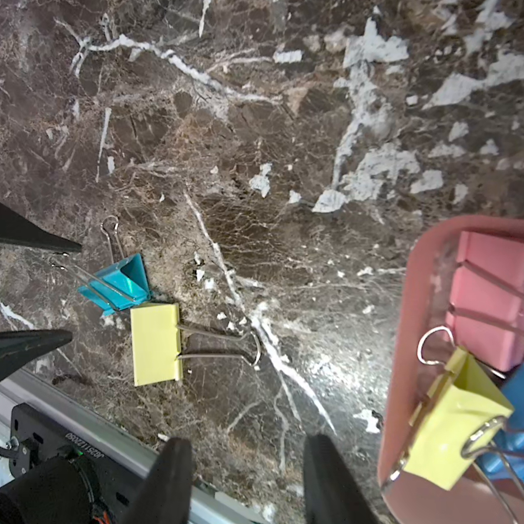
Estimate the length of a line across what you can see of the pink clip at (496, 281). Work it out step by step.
Physical span ~ 5.1 cm
Opposite edges: (483, 361), (504, 238)
Span in the image = sqrt((504 - 483)**2 + (361 - 238)**2) = 125 px
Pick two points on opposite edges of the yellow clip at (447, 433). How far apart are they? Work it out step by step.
Physical span ~ 5.2 cm
Opposite edges: (419, 475), (487, 375)
Span in the image = sqrt((487 - 419)**2 + (475 - 375)**2) = 121 px
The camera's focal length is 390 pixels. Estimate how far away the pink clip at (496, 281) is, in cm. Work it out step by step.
Distance = focal length * physical span / span in the image = 390 * 5.1 / 125 = 15.9 cm
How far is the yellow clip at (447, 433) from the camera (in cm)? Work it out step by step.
Distance = focal length * physical span / span in the image = 390 * 5.2 / 121 = 16.8 cm
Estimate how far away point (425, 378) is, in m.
0.201
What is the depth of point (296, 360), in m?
0.240
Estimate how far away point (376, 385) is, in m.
0.217
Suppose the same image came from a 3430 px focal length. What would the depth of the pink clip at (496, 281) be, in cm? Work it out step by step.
Distance = focal length * physical span / span in the image = 3430 * 5.1 / 125 = 139.9 cm
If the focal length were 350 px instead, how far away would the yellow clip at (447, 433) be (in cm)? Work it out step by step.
Distance = focal length * physical span / span in the image = 350 * 5.2 / 121 = 15.0 cm
